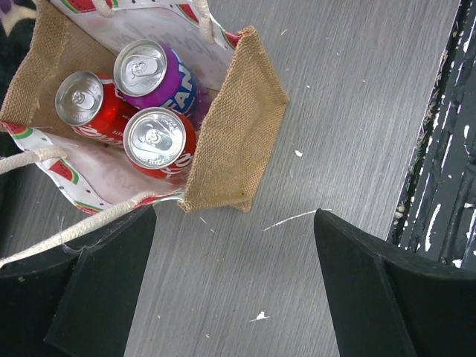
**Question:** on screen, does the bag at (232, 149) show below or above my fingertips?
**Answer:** Above.

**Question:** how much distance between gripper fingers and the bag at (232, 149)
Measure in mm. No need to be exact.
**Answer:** 109 millimeters.

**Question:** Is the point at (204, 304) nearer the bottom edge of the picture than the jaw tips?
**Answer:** Yes.

